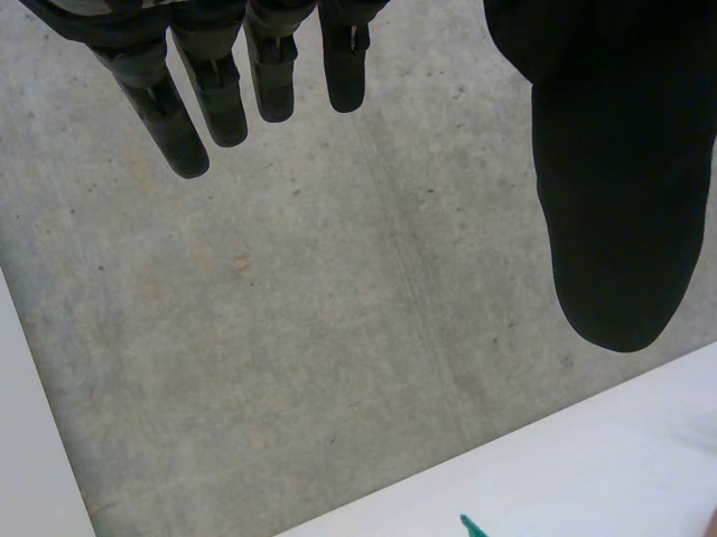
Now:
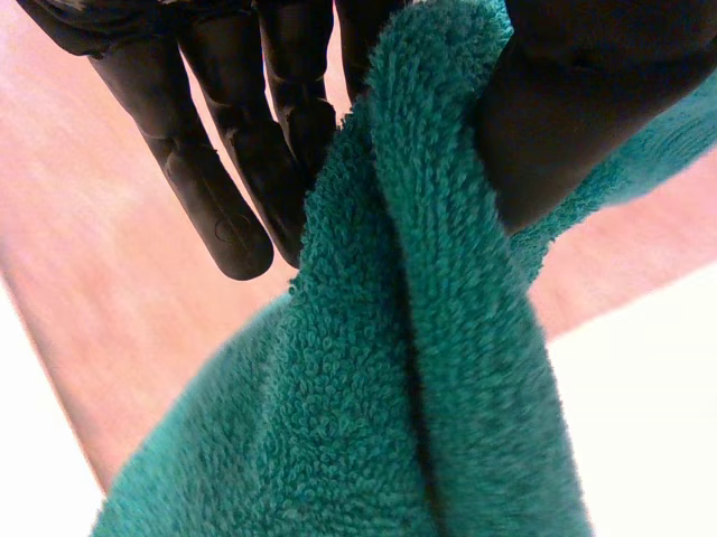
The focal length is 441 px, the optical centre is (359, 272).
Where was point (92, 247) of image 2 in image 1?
[110, 294]
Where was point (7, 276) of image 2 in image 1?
[25, 319]
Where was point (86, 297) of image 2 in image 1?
[100, 342]
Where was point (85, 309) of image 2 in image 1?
[98, 354]
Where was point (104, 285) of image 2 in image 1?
[119, 332]
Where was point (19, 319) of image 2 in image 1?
[33, 362]
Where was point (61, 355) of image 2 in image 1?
[70, 399]
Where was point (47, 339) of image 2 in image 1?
[58, 383]
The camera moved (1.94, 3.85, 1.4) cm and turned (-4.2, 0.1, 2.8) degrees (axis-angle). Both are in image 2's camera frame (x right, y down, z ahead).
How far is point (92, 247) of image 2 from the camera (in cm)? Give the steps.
Same point in image 1: (110, 294)
Lens distortion: small
Corrected for the turn = (110, 294) rotated by (4.2, -0.1, -2.8) degrees = (110, 274)
Parallax in y = 274 - 247 = 27 px
Pixels from centre = 274 - 272 = 2 px
Depth = (focal length * move down - pixels from centre * move ahead) / parallax = (441 * 3.85 - 2 * 1.4) / 27 = (1697.85 - 2.8) / 27 = 1695.05 / 27 = 62.8 cm
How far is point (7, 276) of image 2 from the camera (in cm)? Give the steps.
Same point in image 1: (25, 319)
Lens distortion: small
Corrected for the turn = (25, 319) rotated by (4.2, -0.1, -2.8) degrees = (28, 303)
Parallax in y = 303 - 276 = 27 px
Pixels from centre = 303 - 272 = 31 px
Depth = (focal length * move down - pixels from centre * move ahead) / parallax = (441 * 3.85 - 31 * 1.4) / 27 = (1697.85 - 43.4) / 27 = 1654.45 / 27 = 61.3 cm
